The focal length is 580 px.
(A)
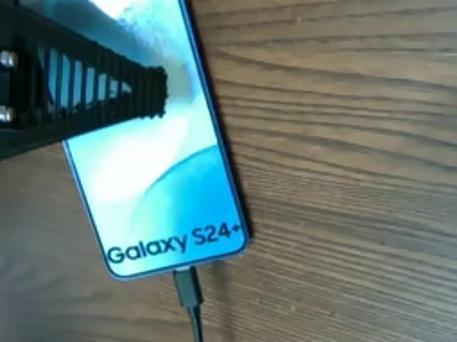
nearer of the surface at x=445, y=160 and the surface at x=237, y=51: surface at x=445, y=160
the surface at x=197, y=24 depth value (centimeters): 27.8
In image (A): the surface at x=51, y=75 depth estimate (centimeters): 24.3
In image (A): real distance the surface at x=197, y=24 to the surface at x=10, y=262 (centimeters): 28.4
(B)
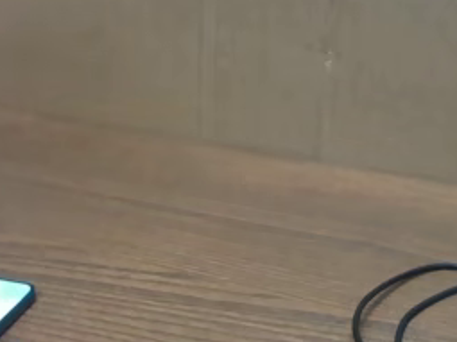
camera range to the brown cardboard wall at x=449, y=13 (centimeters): 55.2
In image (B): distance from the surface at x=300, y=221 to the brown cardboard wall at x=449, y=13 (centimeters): 25.3
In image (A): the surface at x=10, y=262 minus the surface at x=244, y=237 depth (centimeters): 17.5
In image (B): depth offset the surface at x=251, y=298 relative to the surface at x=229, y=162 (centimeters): -23.2
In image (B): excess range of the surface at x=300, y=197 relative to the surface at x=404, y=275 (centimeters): 13.1
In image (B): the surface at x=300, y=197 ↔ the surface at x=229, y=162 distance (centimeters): 11.3
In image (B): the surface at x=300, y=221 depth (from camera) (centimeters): 53.1
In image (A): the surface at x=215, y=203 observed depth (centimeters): 29.5
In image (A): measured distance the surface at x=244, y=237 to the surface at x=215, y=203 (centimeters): 2.3
